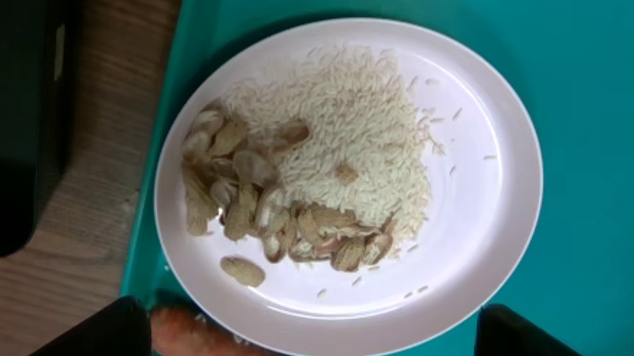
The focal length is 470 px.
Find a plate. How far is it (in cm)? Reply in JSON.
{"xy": [372, 316], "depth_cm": 27.2}
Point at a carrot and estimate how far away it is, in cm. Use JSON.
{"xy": [192, 342], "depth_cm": 25.7}
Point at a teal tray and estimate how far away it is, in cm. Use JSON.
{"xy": [624, 38], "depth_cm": 21.9}
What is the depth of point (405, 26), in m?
0.20
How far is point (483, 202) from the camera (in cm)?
24.6
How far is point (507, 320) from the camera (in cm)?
8.4
